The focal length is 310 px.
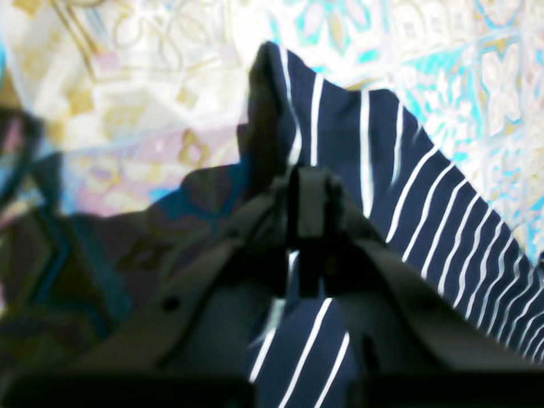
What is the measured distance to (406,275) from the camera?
0.230 ft

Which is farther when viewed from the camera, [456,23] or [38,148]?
[456,23]

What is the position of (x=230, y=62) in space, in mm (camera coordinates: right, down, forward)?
(-17, -60, 134)

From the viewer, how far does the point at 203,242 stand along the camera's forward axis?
0.14 m

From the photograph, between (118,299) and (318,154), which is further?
(318,154)

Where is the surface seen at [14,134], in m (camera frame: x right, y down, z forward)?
(-0.079, -0.022, 0.104)

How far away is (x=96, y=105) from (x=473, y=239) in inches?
10.92

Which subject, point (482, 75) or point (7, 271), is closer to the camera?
point (7, 271)

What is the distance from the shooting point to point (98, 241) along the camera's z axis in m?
0.12

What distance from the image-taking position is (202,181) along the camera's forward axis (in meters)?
0.13

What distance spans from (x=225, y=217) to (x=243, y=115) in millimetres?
46

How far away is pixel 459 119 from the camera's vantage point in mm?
221

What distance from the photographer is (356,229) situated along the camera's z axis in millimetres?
87

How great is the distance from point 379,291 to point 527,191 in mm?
336

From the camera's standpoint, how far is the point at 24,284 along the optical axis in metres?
0.11

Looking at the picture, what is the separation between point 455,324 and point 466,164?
219mm

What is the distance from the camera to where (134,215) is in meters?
0.12

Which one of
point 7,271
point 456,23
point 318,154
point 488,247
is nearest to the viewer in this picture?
point 7,271

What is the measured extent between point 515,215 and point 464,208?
0.10m

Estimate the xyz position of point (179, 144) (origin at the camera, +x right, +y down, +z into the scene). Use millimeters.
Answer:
(-36, -24, 127)

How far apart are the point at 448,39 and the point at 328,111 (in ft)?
0.42

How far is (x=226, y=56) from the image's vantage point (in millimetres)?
133

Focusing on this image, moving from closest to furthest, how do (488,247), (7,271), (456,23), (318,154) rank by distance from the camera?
1. (7,271)
2. (318,154)
3. (456,23)
4. (488,247)
